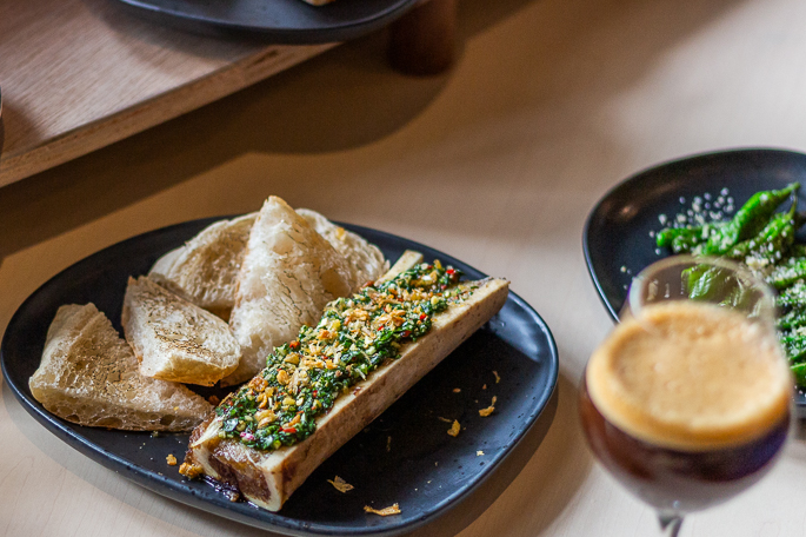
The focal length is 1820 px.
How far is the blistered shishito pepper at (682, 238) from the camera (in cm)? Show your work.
Opposite edges: (656, 241), (702, 239)
Real size ≈ 2.3 cm
Size in pixels = √((702 - 656)² + (241 - 239)²) = 46 px
Distance from the camera = focal length × real size / size in pixels = 1820 × 2.3 / 46 = 91.0 cm
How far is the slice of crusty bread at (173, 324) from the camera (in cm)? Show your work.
Opposite edges: (123, 302), (237, 367)
Real size ≈ 6.0 cm
Size in pixels = √((237 - 123)² + (367 - 302)²) = 131 px
Distance from the camera = focal length × real size / size in pixels = 1820 × 6.0 / 131 = 83.4 cm
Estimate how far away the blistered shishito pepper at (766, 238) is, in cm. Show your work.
Opposite edges: (730, 258), (794, 209)
Real size ≈ 3.9 cm
Size in pixels = √((794 - 730)² + (258 - 209)²) = 81 px
Distance from the camera = focal length × real size / size in pixels = 1820 × 3.9 / 81 = 87.6 cm
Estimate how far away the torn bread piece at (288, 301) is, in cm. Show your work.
Opposite edges: (221, 379), (349, 270)
Real size ≈ 7.9 cm
Size in pixels = √((349 - 221)² + (379 - 270)²) = 168 px
Distance from the camera = focal length × real size / size in pixels = 1820 × 7.9 / 168 = 85.6 cm
